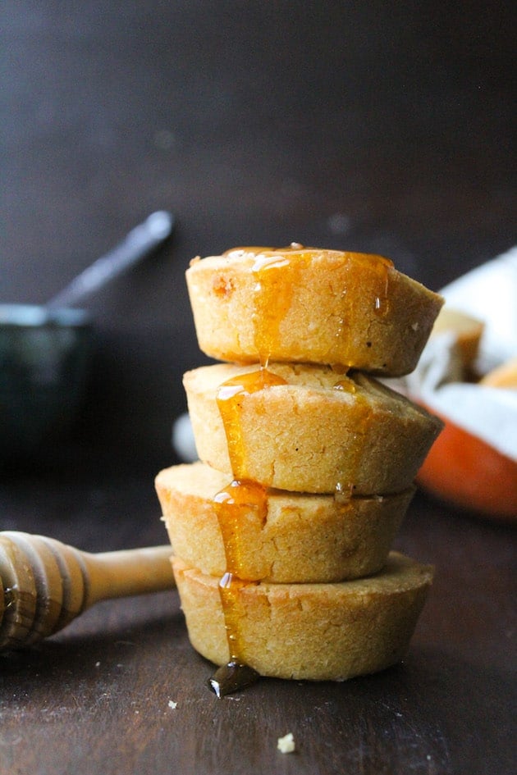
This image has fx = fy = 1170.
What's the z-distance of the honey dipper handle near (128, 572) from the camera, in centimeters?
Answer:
Looks like 34.6 centimeters.
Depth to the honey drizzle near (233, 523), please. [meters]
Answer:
I'd say 0.303 meters.
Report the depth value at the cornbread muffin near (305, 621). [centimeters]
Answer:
Looks like 30.3 centimeters.
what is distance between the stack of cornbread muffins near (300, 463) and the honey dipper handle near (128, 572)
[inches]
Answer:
Just about 3.0 inches.
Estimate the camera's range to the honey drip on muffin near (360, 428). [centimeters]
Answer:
The honey drip on muffin near (360, 428) sits about 29.8 centimeters away.
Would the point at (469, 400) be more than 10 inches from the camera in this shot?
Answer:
yes
